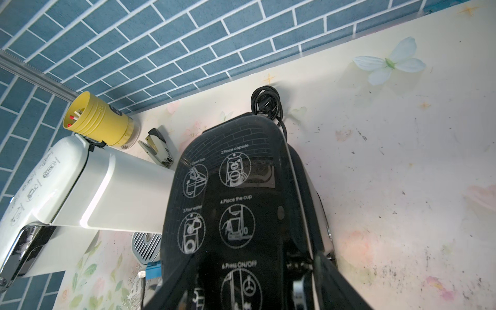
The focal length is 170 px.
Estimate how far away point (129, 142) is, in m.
0.60
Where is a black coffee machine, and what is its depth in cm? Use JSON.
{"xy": [247, 251], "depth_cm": 8.7}
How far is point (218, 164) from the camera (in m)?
0.12
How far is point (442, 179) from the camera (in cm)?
25.7
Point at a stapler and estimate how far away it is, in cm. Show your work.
Pixel: (155, 149)
Edges: (150, 156), (165, 143)
Apparent span = sqrt((165 - 150)^2 + (156 - 143)^2) = 20 px
Actual span ≈ 5.5 cm
Distance = focal length * actual span / apparent span = 170 * 5.5 / 20 = 46.8 cm
